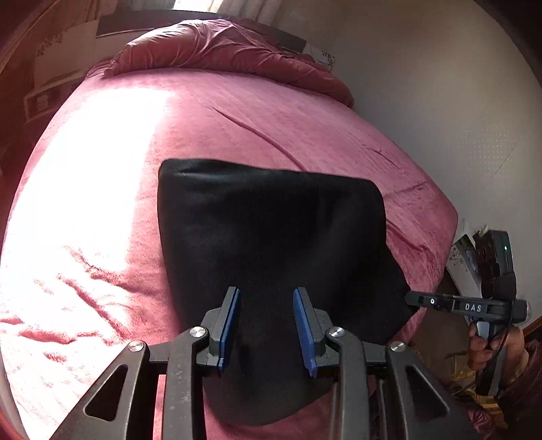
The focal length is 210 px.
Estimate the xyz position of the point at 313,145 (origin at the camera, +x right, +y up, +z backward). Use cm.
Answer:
(12.3, 22.9, -48.6)

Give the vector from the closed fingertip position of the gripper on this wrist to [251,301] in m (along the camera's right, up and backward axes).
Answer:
(-0.011, -0.019, -0.035)

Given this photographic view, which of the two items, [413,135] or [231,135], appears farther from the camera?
[413,135]

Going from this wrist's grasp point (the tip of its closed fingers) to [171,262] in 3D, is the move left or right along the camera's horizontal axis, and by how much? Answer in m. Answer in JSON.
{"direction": "left", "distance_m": 0.082}

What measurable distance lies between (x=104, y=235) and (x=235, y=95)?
611mm

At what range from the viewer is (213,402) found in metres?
0.121

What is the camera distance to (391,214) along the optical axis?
41.8 centimetres

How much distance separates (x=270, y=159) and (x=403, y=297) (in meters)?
0.313

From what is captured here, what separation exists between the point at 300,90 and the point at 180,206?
118.6 centimetres

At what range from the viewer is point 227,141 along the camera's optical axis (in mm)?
369

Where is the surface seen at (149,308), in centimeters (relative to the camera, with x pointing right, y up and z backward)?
(-10.5, -6.6, -16.2)

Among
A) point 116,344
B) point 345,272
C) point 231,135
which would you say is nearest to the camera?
point 116,344

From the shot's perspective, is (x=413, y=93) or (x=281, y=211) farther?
(x=413, y=93)

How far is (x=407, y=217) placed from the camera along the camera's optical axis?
443 mm

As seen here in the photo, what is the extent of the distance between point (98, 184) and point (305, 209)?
0.915 ft

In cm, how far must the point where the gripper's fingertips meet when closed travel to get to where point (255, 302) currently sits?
4.1

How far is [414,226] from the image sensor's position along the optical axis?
0.432 meters

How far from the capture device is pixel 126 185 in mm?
235

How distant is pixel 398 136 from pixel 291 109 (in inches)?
54.92

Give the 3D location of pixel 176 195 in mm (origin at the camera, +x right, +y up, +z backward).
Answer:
(-89, 41, -196)

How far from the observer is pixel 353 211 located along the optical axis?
229 mm

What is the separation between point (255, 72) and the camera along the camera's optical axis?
0.889 metres

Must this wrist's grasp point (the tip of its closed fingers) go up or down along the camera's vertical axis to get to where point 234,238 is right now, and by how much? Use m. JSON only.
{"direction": "up", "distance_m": 0.032}

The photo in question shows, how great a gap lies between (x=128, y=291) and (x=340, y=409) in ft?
0.635

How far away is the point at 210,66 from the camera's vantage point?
76.3 cm

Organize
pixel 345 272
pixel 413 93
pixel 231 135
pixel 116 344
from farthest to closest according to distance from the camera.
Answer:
pixel 413 93 > pixel 231 135 > pixel 345 272 > pixel 116 344
